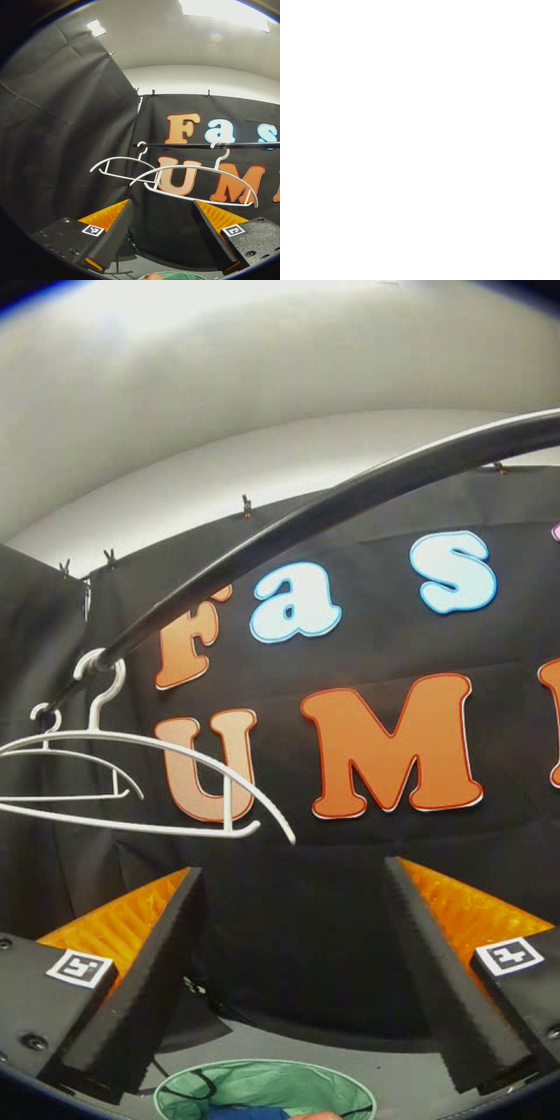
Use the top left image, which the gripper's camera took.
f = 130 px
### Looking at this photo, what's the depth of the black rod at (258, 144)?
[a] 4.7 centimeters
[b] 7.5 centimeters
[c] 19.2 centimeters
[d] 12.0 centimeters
[c]

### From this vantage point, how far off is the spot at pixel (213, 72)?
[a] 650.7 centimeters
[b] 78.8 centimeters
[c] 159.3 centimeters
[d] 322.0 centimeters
[c]

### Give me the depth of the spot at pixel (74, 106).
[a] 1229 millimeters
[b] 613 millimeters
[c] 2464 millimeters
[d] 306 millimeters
[b]

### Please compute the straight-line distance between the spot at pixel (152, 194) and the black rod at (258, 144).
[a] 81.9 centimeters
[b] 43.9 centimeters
[a]

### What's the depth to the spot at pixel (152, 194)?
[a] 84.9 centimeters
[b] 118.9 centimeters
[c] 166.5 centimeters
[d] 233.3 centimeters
[a]

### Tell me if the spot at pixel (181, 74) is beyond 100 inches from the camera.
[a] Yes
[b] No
[b]

